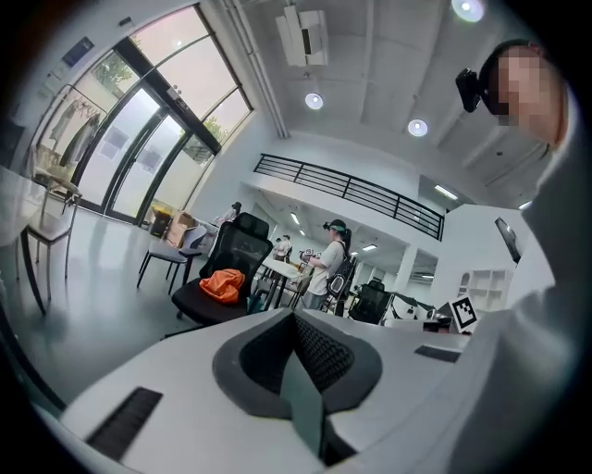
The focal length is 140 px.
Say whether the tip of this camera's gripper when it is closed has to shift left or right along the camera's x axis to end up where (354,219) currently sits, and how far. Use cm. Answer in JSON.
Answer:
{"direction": "right", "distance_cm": 144.8}

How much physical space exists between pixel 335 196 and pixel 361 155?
1.766 m

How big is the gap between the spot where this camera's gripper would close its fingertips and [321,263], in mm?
1273

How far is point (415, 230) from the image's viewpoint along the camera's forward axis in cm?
285.8

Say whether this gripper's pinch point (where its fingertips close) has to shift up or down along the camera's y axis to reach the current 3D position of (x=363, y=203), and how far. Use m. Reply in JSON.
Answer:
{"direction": "up", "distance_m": 0.956}

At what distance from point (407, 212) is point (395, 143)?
2388 mm

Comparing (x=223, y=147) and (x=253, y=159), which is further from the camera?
(x=253, y=159)

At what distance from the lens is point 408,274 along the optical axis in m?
2.708

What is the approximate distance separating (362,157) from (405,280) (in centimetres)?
360.7

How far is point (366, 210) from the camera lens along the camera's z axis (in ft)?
10.453

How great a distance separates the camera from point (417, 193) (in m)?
3.189

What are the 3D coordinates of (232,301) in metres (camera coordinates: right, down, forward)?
(-0.440, 0.457, 0.897)

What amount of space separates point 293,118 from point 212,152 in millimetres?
3348

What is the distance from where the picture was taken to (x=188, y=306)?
62.1 centimetres

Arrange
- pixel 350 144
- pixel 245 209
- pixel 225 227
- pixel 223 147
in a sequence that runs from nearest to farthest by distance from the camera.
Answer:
pixel 225 227, pixel 223 147, pixel 350 144, pixel 245 209

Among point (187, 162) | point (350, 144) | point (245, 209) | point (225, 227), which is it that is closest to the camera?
point (225, 227)

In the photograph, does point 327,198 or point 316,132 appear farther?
point 316,132

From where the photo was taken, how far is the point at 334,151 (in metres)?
3.857

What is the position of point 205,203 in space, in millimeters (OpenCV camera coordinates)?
(-2317, -894, 3244)

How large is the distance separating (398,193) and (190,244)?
4.646m

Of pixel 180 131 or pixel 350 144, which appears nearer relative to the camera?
pixel 180 131

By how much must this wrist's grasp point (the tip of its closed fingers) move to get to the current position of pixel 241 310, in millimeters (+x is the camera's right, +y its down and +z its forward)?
(-374, 458, 765)

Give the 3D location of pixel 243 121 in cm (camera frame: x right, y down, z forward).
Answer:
(-146.5, -334.9, 322.4)

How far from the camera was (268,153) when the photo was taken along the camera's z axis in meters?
4.340

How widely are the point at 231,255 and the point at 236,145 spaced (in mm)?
3600

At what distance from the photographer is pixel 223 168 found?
3.292 metres

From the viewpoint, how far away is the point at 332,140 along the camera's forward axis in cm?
393.6
